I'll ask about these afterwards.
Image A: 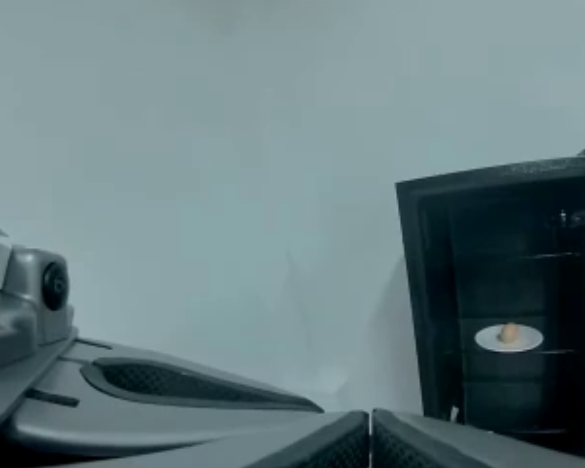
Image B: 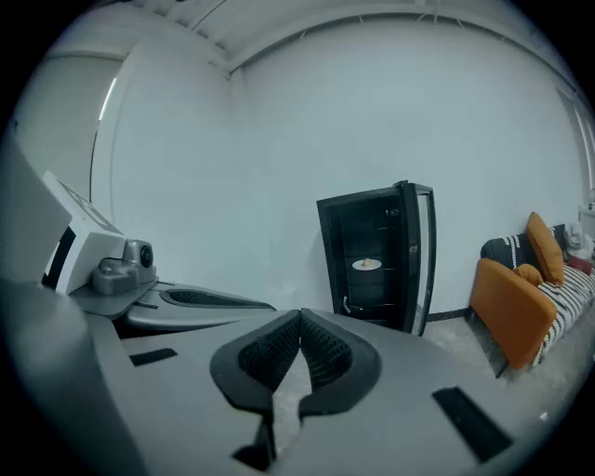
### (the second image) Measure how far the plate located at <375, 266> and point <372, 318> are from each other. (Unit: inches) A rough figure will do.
~19 in

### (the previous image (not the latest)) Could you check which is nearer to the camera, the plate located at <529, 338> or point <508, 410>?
Going with the plate located at <529, 338>.

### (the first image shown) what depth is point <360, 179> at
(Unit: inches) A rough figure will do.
It's 37 in away.

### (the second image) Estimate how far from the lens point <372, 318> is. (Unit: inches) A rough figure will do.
Close to 34 in.

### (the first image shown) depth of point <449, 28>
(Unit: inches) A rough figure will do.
Looks like 28 in.

